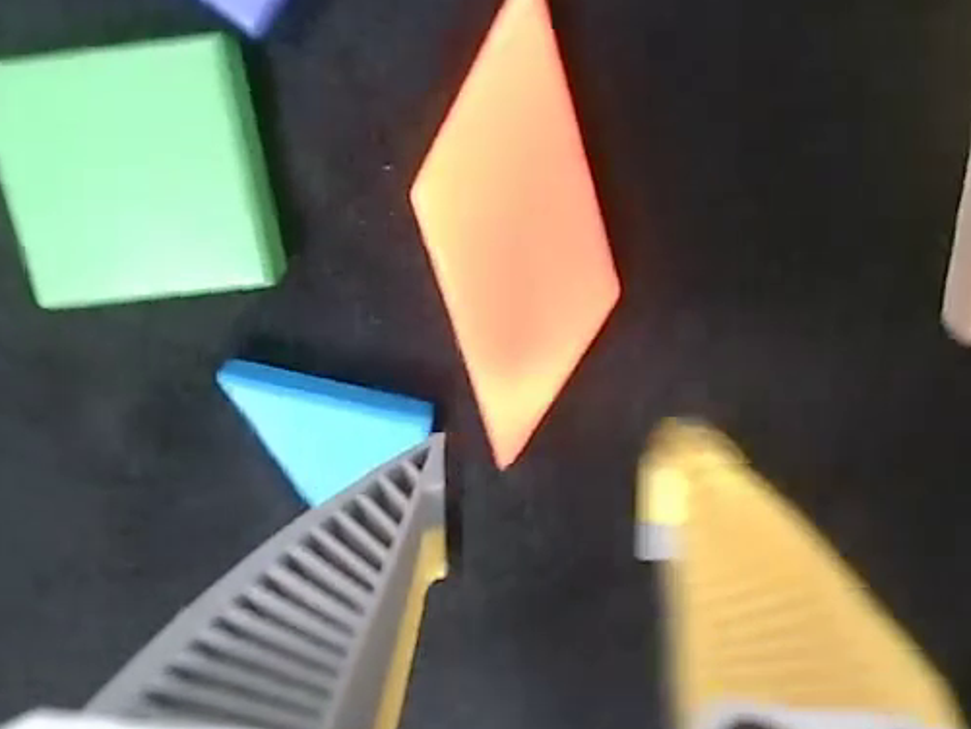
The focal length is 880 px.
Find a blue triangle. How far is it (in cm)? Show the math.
Position in the image: (318, 423)
Endpoints: (303, 499), (329, 381)
Size in the image = √((329 - 303)² + (499 - 381)²) = 121 px
Physical size ≈ 2.0 cm
Depth = focal length · physical size / size in the image = 880 · 2.0 / 121 = 14.5 cm
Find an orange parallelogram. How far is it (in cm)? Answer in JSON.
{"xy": [518, 214], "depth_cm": 12.5}
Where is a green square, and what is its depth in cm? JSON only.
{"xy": [130, 165], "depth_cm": 11.9}
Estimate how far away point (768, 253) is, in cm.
13.6
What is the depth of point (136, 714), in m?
0.077
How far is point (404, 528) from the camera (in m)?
0.103
